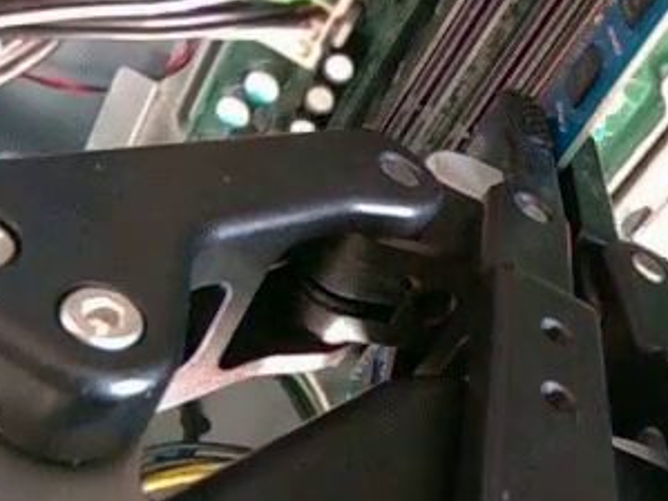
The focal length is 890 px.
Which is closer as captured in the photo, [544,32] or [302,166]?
[302,166]

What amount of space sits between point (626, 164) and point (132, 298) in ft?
0.479

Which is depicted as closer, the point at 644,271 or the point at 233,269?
the point at 233,269

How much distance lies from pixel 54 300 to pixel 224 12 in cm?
9.2

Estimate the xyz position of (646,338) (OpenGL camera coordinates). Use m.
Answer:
(0.039, -0.011, -0.108)

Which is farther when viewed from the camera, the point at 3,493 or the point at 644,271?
the point at 644,271

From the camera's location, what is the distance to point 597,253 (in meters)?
0.131

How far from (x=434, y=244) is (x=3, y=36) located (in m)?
0.082

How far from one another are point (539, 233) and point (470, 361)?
0.112 ft

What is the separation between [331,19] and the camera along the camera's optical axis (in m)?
0.173

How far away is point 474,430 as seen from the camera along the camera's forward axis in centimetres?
8.0

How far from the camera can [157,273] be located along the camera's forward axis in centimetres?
8.5

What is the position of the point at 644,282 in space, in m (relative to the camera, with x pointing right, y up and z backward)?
(0.044, -0.005, -0.122)

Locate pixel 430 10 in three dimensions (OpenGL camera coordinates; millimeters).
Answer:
(21, 52, -188)

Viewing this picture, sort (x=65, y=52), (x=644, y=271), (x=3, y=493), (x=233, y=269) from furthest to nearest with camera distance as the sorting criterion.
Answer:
(x=65, y=52)
(x=644, y=271)
(x=233, y=269)
(x=3, y=493)

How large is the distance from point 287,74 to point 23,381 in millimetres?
136

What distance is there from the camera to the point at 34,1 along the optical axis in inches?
5.86

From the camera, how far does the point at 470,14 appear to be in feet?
0.596

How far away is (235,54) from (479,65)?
0.055 metres

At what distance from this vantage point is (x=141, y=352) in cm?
7.6

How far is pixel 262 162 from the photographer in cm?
10.7

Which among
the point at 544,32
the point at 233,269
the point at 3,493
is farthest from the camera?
the point at 544,32

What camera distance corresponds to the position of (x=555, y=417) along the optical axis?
0.266 feet
